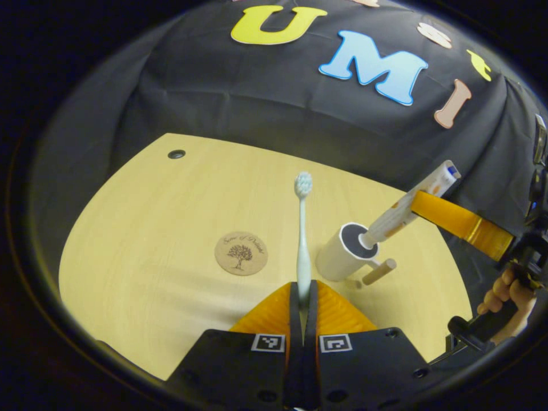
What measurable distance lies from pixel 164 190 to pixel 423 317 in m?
0.699

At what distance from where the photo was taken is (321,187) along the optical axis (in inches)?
21.43

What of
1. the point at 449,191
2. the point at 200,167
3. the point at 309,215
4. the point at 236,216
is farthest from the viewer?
the point at 449,191

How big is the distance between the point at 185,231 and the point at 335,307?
1.016 feet

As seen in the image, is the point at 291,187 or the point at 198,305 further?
the point at 291,187

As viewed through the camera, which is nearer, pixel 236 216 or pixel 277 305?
pixel 277 305

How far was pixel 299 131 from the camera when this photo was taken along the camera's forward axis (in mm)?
693

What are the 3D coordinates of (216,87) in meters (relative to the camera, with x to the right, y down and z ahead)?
(-0.276, -0.567, 0.595)

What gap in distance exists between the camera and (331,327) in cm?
7.1

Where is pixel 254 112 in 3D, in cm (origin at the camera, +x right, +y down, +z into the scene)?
(-9.8, -43.6, 66.0)

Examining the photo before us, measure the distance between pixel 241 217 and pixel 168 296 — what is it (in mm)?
233

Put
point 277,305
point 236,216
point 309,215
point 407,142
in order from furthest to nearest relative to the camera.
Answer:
point 407,142
point 309,215
point 236,216
point 277,305

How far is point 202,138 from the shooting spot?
25.99 inches

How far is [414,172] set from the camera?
698 mm

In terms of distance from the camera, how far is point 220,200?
0.408m

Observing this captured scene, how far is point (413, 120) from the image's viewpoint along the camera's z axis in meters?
0.547

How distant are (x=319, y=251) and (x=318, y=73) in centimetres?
73.6

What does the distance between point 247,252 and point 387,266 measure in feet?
0.786

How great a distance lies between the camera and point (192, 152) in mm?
559

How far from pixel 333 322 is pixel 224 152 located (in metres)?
0.626

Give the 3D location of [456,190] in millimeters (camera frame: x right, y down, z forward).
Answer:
(1093, -110, 674)

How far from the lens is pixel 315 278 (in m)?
0.302
